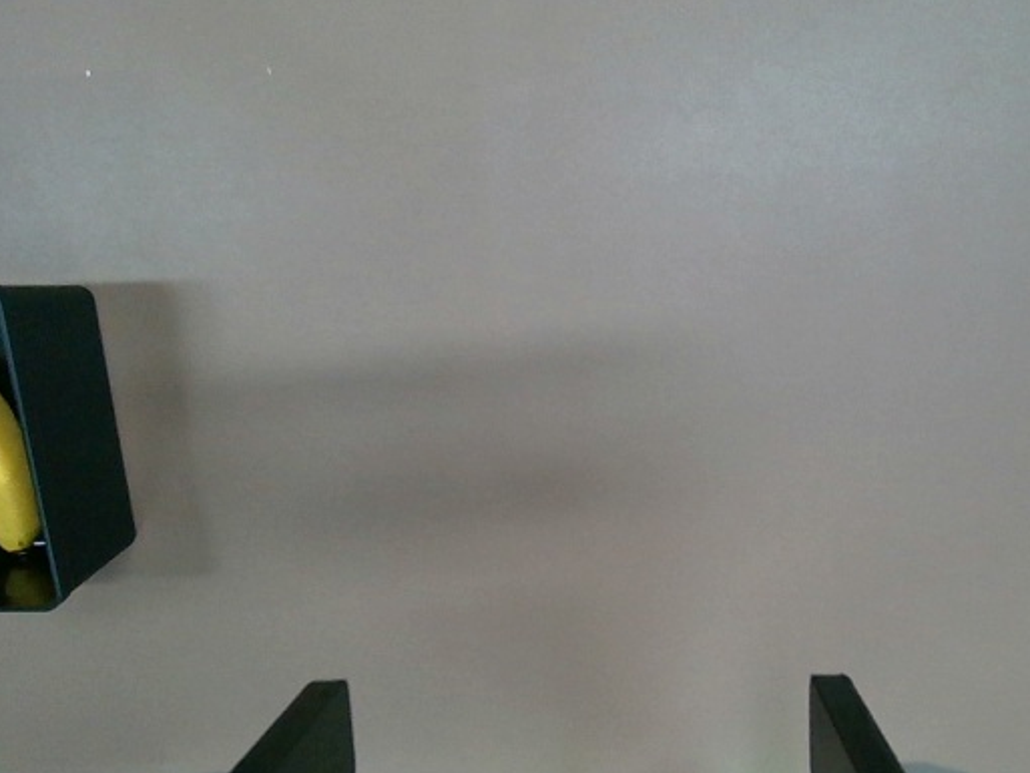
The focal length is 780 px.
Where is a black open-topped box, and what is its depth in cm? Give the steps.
Position in the image: (47, 364)
Opposite edges: (60, 286), (60, 603)
Span in pixels = 603 − 286 = 317 px
Real span ≈ 23.8 cm
Distance from the camera = focal length × real span ÷ span in pixels = 780 × 23.8 ÷ 317 = 58.6 cm
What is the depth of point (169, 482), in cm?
65.7
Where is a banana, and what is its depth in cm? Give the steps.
Position in the image: (11, 490)
Opposite edges: (13, 414), (13, 551)
Span in pixels = 551 − 414 = 137 px
Real span ≈ 10.7 cm
Distance from the camera = focal length × real span ÷ span in pixels = 780 × 10.7 ÷ 137 = 60.9 cm
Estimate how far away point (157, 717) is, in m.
0.71
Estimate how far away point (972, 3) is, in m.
0.54
